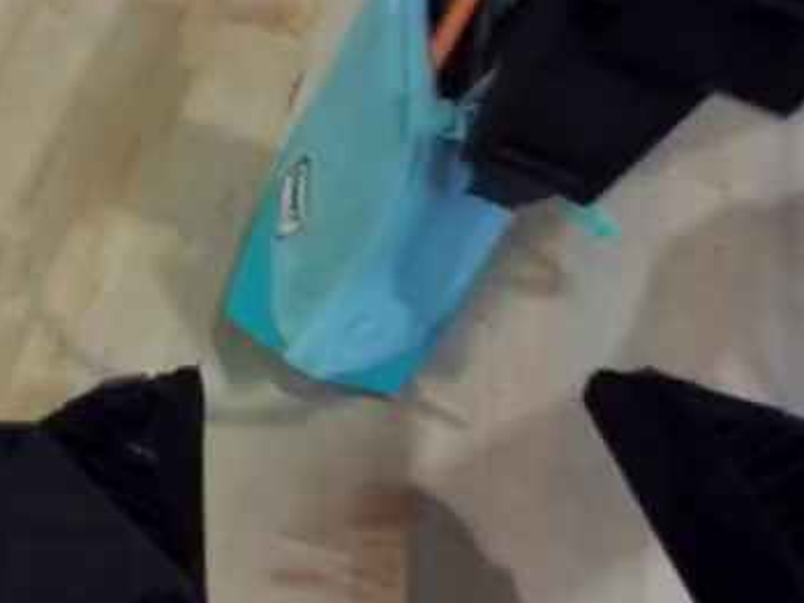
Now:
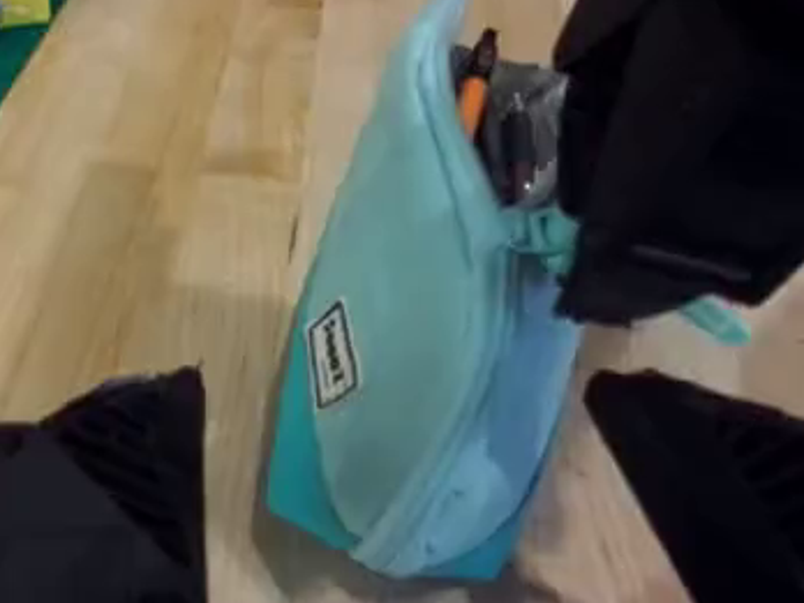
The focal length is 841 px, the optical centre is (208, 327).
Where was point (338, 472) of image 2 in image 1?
[281, 292]
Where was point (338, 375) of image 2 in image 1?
[295, 216]
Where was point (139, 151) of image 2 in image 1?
out of view
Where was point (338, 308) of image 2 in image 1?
[305, 161]
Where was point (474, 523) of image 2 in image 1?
[374, 343]
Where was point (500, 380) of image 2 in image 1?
[409, 237]
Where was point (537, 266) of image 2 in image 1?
[454, 151]
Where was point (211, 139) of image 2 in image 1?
out of view
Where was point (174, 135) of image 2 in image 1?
out of view
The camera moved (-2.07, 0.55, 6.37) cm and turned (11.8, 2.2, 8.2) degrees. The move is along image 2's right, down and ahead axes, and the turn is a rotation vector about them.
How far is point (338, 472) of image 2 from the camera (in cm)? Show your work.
Match in image 1: (281, 292)
Lens distortion: small
Without the rotation = (281, 292) rotated by (-11.8, -2.2, -8.2) degrees = (256, 458)
Disparity in x = 256 − 338 = -82 px
Pixels from centre = 256 − 208 = 48 px
Depth = (focal length × move right − pixels from centre × move ahead) / disparity = (841 × (-2.07) − 48 × 6.37) / (-82) = (-1740.87 − 305.76) / (-82) = -2046.63 / (-82) = 25.0 cm
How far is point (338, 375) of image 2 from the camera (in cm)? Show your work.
Match in image 1: (295, 216)
Lens distortion: small
Without the rotation = (295, 216) rotated by (-11.8, -2.2, -8.2) degrees = (258, 381)
Disparity in x = 258 − 338 = -80 px
Pixels from centre = 258 − 208 = 50 px
Depth = (focal length × move right − pixels from centre × move ahead) / disparity = (841 × (-2.07) − 50 × 6.37) / (-80) = (-1740.87 − 318.5) / (-80) = -2059.37 / (-80) = 25.7 cm
